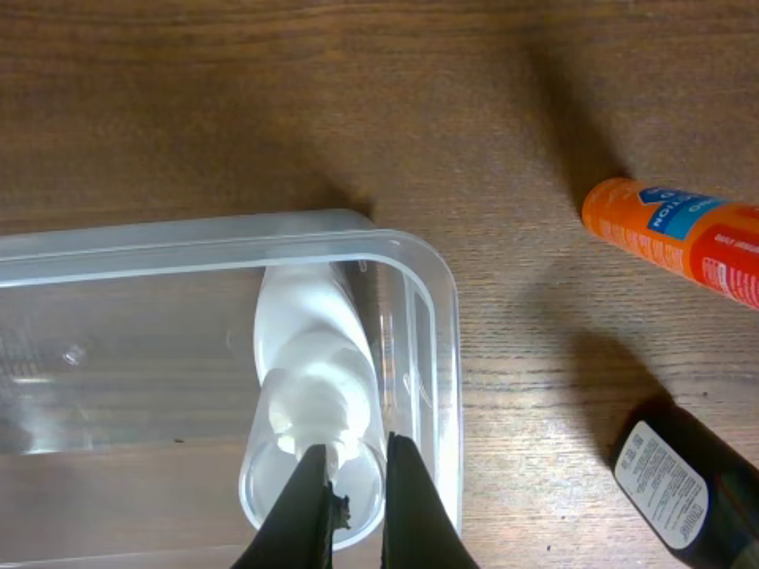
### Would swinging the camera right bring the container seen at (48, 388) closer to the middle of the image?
no

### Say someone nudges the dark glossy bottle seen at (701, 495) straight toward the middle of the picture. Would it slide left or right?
left

